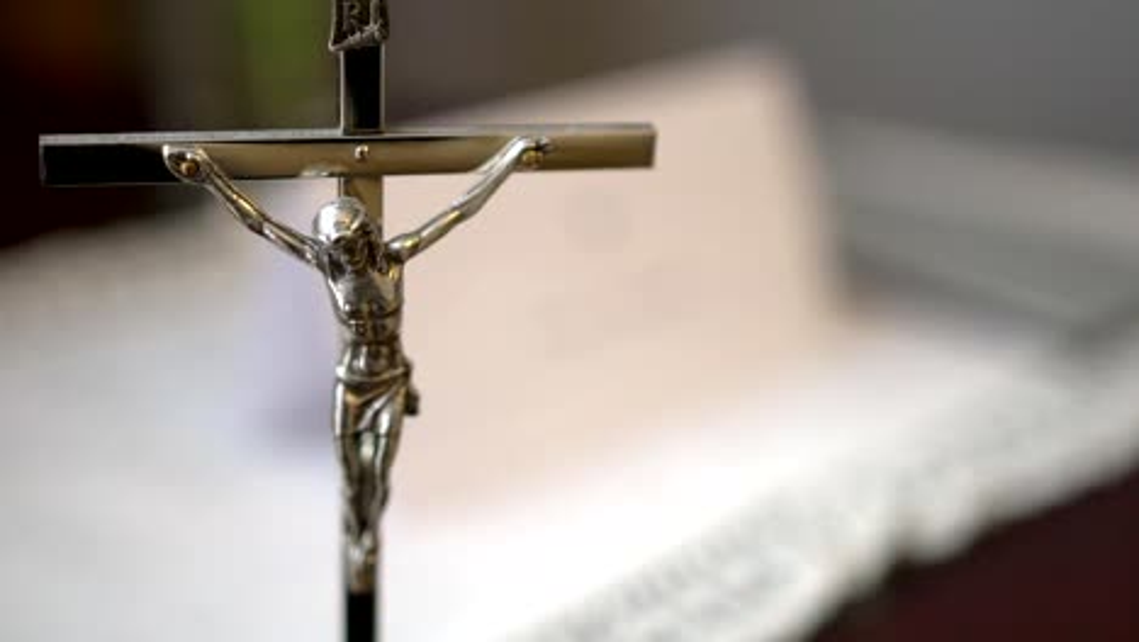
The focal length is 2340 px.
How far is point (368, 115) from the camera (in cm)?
39.6
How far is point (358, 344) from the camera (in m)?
0.40
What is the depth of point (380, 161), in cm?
39.4
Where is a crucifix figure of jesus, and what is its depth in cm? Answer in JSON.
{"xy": [363, 322], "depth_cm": 38.9}
